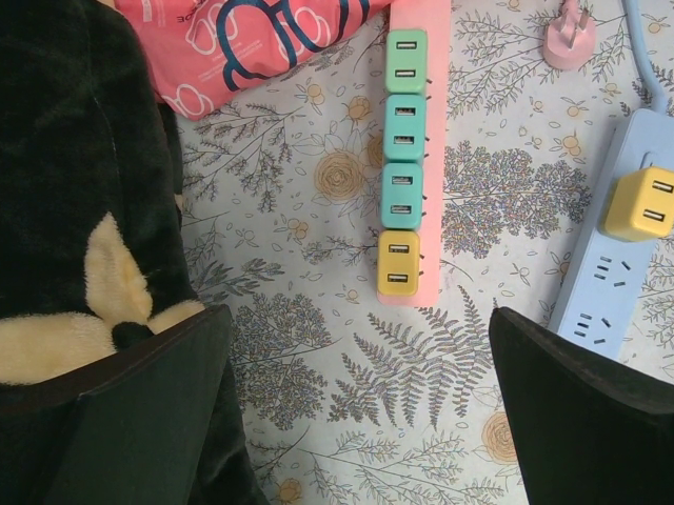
In the displayed image, does the power strip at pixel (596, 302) lie down or up relative to the yellow plug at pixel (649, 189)? Answer: down
Which side of the frame must the power strip be shifted toward so it is in line with the gripper? Answer: left
quick check: gripper to the left of the yellow plug? Answer: Yes.
